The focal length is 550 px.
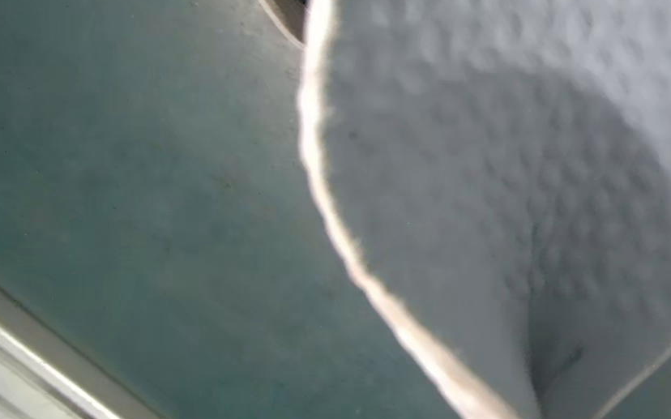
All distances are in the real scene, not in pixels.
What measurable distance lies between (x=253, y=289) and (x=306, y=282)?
23mm

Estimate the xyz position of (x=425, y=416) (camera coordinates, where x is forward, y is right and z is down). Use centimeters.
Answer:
(22.5, 3.7, 7.5)

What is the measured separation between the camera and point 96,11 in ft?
0.66

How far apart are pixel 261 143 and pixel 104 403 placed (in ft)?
0.53

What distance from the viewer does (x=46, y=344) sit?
0.30m

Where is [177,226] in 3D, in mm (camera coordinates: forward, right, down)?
(232, -53, 4)

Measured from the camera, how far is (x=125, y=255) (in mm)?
252

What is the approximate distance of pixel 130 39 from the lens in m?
0.20

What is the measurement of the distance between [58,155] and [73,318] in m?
0.07

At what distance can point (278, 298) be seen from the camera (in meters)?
0.23

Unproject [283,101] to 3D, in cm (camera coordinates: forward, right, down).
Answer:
(18.6, -1.5, -3.3)

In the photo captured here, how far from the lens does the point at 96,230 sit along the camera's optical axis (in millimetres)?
252

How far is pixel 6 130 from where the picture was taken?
24.5 cm

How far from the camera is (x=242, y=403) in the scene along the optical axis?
0.871ft

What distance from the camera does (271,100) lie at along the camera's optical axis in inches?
7.40
